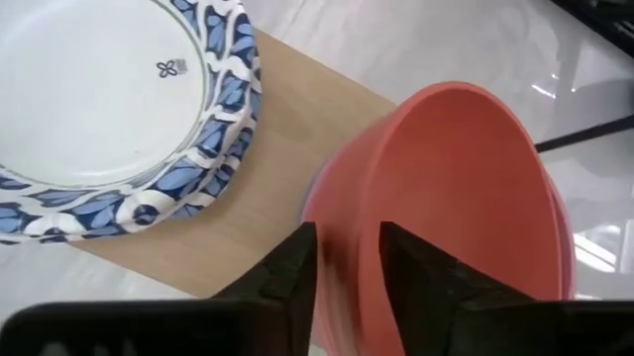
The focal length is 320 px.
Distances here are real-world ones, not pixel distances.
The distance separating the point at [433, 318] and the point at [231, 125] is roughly 0.13 m.
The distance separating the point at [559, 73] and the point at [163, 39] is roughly 0.44 m.
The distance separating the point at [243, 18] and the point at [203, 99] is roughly 0.06 m.
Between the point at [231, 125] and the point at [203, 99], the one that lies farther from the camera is the point at [203, 99].
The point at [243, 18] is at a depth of 0.17 m.
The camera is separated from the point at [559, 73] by 0.39 m.
